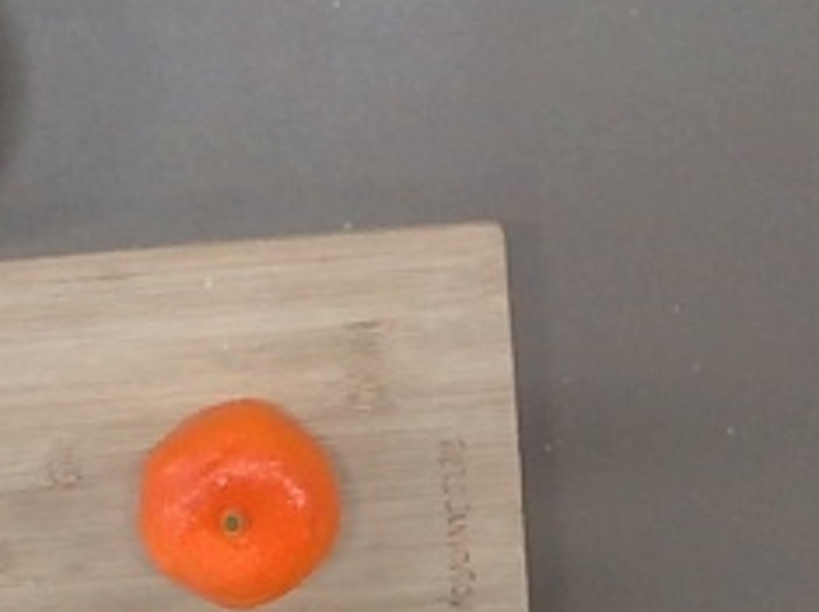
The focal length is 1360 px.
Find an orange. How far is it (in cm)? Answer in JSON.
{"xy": [239, 487], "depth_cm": 47.8}
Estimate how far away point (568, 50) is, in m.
0.529
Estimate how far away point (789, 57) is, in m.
0.529
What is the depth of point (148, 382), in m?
0.529
